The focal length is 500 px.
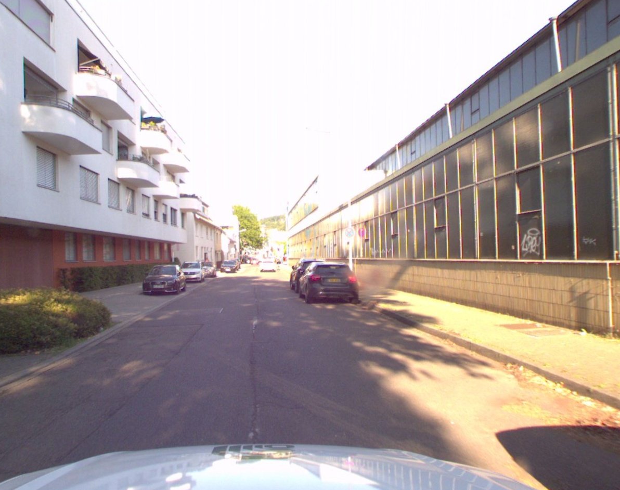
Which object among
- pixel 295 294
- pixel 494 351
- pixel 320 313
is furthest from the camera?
pixel 295 294

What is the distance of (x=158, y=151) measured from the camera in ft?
115

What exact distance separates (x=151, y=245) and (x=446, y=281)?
101 feet

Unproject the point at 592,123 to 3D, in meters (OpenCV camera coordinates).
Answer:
(4.66, -2.01, 9.19)

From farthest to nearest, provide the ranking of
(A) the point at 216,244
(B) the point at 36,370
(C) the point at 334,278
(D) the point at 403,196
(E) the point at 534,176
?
1. (A) the point at 216,244
2. (D) the point at 403,196
3. (C) the point at 334,278
4. (E) the point at 534,176
5. (B) the point at 36,370

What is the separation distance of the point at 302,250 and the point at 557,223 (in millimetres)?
50137

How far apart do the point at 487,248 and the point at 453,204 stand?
8.03 feet

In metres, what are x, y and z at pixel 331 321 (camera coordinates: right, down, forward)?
(0.45, 1.85, 12.36)

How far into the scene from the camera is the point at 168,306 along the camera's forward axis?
16.9 m

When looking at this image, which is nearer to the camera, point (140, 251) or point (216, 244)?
point (140, 251)

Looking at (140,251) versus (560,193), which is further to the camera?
(140,251)

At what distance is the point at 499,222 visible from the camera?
12605mm

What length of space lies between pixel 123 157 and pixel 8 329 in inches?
854

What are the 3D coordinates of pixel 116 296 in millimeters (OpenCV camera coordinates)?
(-8534, 2238, 21166)

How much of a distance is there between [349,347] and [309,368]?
1.89 metres

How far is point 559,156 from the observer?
10041 millimetres

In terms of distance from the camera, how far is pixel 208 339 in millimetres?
9586

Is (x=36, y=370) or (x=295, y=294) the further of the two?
(x=295, y=294)

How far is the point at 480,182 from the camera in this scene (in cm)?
1334

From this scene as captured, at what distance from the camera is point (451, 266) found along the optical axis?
15.0m

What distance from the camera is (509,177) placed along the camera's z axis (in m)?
11.9

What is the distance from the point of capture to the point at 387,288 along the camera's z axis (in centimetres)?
2185

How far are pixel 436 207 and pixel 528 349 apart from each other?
9.00m
